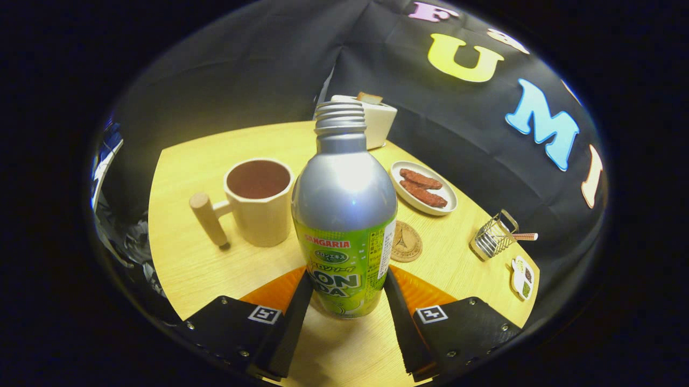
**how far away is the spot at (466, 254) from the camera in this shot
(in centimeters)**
about 29.6 cm

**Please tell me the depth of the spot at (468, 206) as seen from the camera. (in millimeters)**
about 437 mm

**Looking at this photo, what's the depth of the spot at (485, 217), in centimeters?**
about 41.6 cm

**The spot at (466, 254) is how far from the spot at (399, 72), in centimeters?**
about 83.1 cm

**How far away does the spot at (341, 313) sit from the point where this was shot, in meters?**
about 0.124 m

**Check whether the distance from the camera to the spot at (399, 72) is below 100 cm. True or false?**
true

